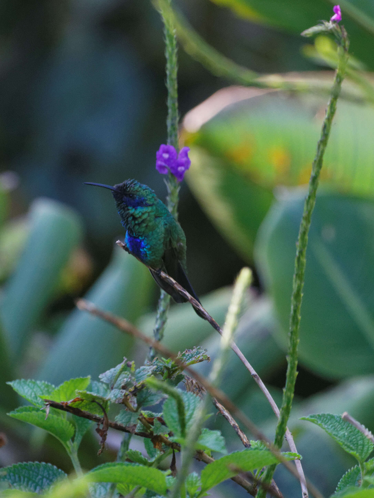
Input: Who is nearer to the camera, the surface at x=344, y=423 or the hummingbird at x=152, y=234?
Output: the surface at x=344, y=423
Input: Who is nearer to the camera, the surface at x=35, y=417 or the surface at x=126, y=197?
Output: the surface at x=35, y=417
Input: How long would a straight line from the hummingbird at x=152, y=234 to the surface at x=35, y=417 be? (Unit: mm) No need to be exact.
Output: about 153 millimetres
